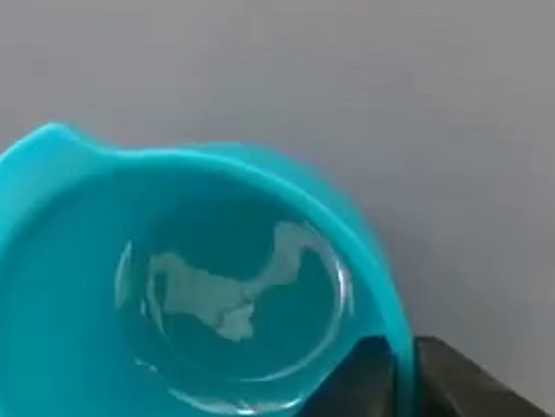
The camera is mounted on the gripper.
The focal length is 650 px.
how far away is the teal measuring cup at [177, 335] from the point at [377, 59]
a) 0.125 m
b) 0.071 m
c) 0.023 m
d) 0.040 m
b) 0.071 m

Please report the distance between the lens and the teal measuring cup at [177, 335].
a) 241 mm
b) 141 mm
b) 141 mm

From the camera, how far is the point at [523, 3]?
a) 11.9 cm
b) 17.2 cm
a) 11.9 cm

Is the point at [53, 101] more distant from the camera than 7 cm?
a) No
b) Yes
b) Yes

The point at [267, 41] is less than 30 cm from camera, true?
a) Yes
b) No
a) Yes

